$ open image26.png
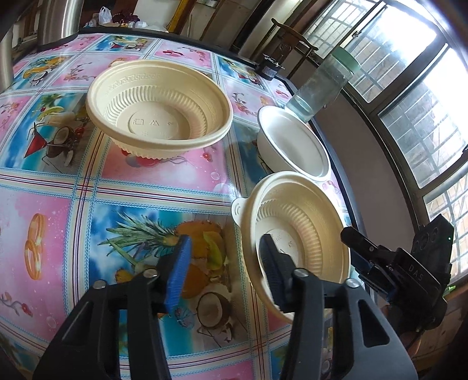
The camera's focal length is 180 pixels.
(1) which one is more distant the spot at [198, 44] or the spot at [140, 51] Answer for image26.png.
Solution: the spot at [198, 44]
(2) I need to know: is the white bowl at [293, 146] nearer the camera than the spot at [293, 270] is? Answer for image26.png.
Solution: no
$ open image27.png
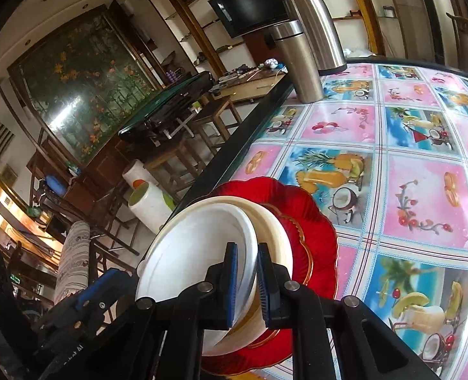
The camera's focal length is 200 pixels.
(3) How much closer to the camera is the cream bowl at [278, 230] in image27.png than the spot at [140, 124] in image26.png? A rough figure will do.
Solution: 3 cm
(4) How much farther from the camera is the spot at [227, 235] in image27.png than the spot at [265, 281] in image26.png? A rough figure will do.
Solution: 6 cm
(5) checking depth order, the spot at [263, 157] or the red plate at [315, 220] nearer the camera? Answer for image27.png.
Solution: the red plate at [315, 220]
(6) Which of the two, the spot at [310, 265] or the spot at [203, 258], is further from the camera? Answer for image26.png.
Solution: the spot at [310, 265]
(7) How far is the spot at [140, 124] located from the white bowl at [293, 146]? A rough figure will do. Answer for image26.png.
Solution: 22 cm
